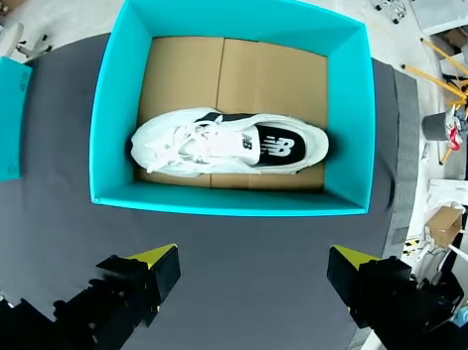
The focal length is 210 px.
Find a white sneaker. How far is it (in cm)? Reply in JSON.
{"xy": [190, 142], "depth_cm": 26.5}
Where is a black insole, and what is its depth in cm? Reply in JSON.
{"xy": [282, 146], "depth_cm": 31.7}
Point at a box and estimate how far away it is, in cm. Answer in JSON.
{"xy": [249, 17], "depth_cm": 26.3}
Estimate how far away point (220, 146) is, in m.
0.265
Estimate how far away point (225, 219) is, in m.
0.370
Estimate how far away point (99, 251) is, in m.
0.334
